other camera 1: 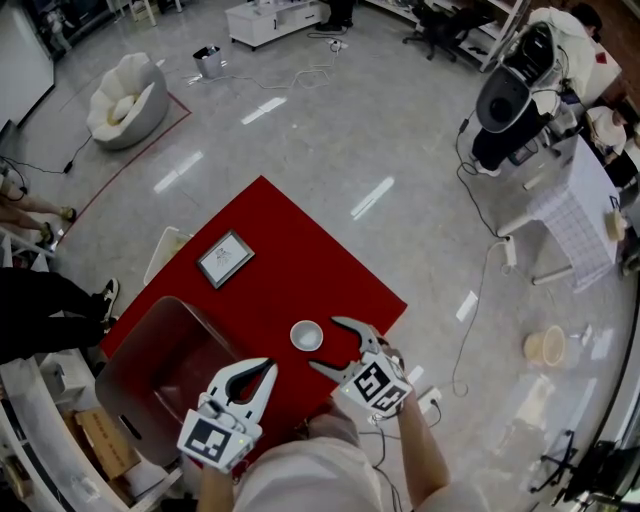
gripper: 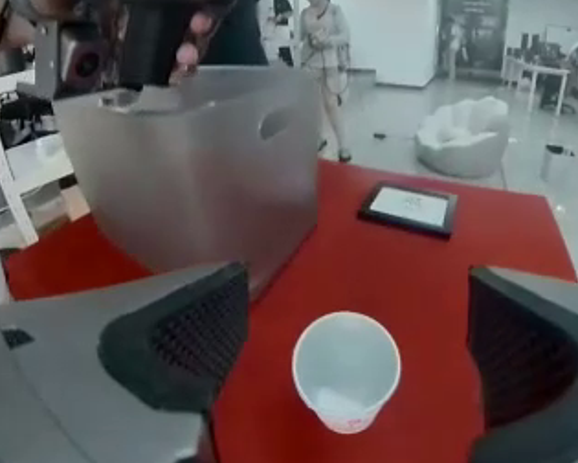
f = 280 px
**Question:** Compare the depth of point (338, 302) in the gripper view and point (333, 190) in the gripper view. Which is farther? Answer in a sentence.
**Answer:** Out of point (338, 302) in the gripper view and point (333, 190) in the gripper view, the one further from the camera is point (333, 190) in the gripper view.

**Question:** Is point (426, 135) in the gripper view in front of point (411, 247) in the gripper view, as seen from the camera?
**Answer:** No.

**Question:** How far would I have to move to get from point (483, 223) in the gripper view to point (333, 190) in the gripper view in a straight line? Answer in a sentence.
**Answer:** Between point (483, 223) in the gripper view and point (333, 190) in the gripper view, the distance is 28.7 cm.

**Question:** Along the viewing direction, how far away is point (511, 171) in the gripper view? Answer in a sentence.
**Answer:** Point (511, 171) in the gripper view appears at a camera distance of 189.3 cm.

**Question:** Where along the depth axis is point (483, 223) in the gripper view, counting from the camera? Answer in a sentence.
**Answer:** The range from the camera to point (483, 223) in the gripper view is 40.0 cm.

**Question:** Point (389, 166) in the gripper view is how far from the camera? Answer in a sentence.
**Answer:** Measured from the camera, point (389, 166) in the gripper view is 228.2 cm away.

